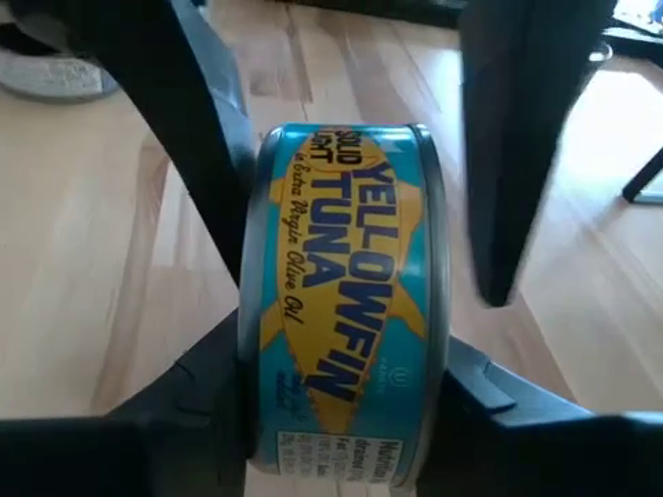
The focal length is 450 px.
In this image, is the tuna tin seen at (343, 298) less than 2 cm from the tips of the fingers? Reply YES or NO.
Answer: NO
